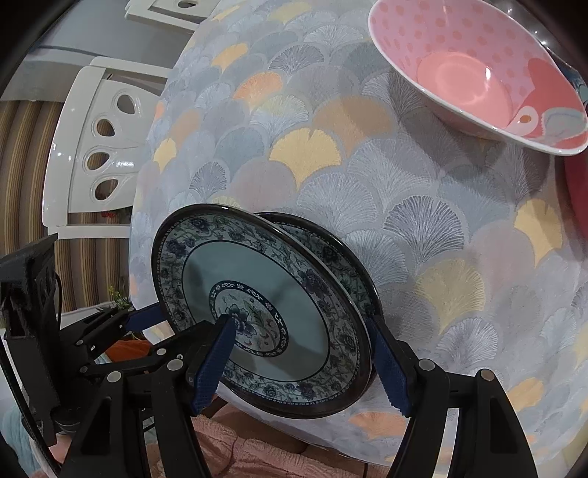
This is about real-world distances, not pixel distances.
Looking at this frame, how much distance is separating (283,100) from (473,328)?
0.752ft

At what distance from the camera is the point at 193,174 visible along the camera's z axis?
0.700 ft

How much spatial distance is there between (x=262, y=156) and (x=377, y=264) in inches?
4.93

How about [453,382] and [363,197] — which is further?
[363,197]

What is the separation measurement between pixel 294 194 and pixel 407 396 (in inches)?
5.92

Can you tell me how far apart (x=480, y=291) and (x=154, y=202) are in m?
0.340

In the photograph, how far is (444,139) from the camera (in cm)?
11.1

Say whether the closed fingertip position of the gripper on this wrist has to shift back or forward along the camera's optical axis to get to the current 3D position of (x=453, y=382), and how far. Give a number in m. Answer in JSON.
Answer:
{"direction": "back", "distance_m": 0.067}

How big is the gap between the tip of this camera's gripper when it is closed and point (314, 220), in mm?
74

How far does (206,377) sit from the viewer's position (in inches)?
2.86

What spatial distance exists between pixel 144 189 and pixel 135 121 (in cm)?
19.3

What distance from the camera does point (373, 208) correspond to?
146 mm

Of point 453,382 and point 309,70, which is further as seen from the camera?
point 309,70

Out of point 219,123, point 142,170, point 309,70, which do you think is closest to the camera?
point 309,70

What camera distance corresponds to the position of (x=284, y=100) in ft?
0.541

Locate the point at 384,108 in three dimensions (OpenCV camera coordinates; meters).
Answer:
(0.064, -0.106, 0.129)

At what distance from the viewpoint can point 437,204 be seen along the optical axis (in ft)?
0.394

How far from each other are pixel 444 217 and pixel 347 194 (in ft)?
0.226

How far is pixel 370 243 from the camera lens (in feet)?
0.480

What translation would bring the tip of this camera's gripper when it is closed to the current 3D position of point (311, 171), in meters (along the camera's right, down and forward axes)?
(0.011, -0.101, 0.034)

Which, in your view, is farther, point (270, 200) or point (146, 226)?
point (146, 226)

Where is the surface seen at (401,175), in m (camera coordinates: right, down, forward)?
(0.071, -0.054, 0.133)

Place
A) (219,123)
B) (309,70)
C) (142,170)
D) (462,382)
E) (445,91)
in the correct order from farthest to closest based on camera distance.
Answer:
1. (142,170)
2. (219,123)
3. (309,70)
4. (445,91)
5. (462,382)

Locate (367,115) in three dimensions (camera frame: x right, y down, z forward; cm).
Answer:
(5.3, -10.3, 13.6)

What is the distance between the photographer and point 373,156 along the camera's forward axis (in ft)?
0.463

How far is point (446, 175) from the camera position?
11.5cm

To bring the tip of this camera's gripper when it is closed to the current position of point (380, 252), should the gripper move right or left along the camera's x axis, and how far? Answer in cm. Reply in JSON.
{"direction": "right", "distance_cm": 5.6}
